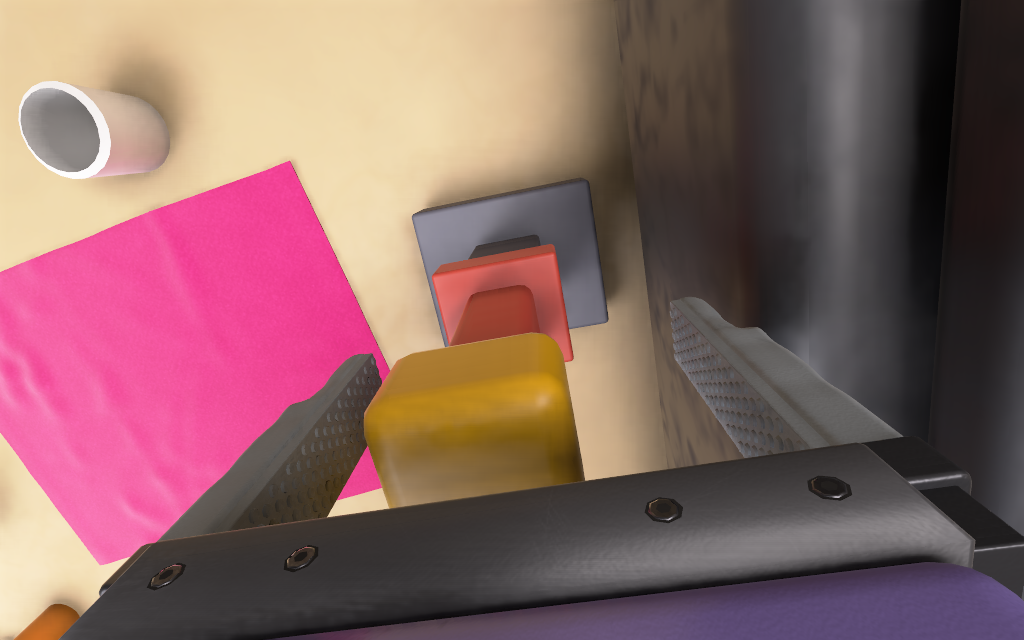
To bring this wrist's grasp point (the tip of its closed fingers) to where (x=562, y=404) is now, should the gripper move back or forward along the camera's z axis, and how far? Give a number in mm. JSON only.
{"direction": "back", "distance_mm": 70}

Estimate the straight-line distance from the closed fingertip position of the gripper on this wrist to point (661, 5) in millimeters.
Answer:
156

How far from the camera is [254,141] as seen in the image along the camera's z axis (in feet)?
1.150

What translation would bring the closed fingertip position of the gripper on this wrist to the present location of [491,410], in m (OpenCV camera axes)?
(-0.009, 0.007, -0.072)

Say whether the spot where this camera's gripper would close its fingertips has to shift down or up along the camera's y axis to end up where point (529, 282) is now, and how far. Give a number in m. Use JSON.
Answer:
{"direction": "up", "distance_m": 0.031}

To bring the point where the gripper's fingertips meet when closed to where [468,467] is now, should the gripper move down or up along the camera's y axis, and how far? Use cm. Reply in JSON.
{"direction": "down", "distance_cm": 2.2}

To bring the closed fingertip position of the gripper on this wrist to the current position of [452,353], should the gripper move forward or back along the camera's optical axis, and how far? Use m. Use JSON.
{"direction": "back", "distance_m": 0.047}

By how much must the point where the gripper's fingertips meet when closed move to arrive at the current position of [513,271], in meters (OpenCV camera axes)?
(-0.003, -0.036, 0.045)

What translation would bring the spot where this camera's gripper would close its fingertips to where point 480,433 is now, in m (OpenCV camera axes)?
(-0.011, 0.013, -0.071)

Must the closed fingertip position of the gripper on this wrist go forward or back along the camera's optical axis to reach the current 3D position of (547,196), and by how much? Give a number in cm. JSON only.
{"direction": "forward", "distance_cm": 13.5}

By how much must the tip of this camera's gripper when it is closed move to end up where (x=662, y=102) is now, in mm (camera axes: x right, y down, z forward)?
(65, -114, 42)

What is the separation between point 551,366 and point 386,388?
0.042m

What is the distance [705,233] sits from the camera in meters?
0.198

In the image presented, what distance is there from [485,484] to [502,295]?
0.371 ft

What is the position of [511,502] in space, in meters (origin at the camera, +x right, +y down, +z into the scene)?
(0.000, 0.027, 0.072)

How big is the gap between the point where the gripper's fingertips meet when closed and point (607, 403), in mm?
239

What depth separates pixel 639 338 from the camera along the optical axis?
386mm

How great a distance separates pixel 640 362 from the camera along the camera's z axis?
1.288 feet

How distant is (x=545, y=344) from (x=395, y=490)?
0.174 feet

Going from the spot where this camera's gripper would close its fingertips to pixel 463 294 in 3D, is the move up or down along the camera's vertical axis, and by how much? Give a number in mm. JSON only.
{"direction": "up", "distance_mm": 26}
